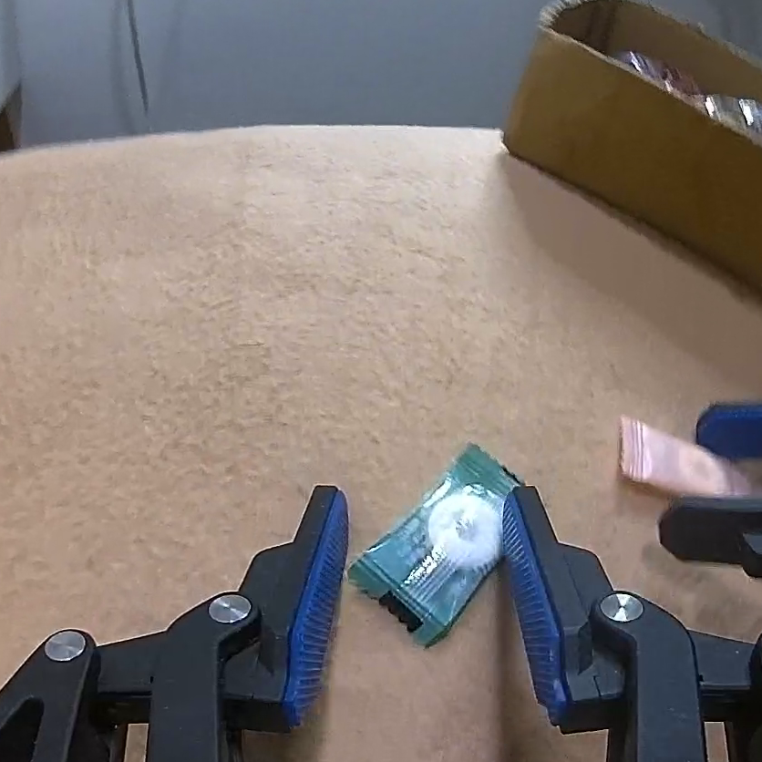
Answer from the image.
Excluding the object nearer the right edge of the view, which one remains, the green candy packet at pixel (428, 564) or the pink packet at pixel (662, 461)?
the green candy packet

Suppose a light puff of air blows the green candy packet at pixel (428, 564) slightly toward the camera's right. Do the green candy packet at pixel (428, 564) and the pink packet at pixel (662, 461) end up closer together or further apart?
closer together

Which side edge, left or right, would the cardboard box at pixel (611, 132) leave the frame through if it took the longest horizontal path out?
left

